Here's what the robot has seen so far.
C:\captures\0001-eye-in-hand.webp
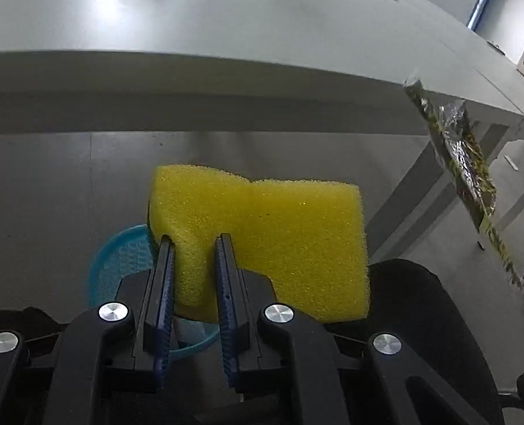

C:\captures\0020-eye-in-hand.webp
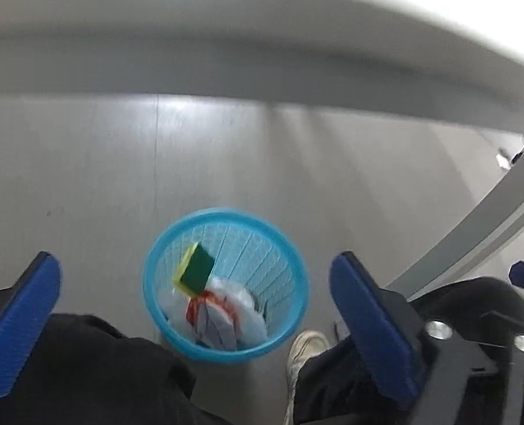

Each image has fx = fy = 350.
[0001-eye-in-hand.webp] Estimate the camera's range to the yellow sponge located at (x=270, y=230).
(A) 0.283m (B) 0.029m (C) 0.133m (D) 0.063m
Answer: C
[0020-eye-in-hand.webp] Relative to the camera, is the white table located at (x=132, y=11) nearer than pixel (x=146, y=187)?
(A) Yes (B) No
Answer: A
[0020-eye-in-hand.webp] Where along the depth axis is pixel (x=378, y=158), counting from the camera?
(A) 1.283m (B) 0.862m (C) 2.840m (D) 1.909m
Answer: A
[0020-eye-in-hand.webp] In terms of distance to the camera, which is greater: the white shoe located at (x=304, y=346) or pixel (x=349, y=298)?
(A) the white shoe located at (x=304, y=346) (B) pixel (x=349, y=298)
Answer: A
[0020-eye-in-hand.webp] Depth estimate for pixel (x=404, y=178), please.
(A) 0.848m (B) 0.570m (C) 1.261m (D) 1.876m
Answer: C
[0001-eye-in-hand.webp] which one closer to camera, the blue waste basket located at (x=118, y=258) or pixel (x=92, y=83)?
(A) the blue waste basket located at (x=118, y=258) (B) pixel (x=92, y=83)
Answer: B
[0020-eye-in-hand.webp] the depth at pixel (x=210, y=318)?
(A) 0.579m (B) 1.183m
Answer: A
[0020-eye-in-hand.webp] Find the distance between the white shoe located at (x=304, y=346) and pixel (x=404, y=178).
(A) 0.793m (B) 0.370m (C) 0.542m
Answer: A
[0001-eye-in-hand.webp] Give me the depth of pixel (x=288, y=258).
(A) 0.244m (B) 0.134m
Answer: B
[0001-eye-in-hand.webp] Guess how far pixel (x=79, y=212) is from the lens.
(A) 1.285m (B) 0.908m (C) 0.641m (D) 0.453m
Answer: B
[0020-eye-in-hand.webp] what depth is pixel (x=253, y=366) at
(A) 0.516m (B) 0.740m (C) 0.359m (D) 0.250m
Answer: B
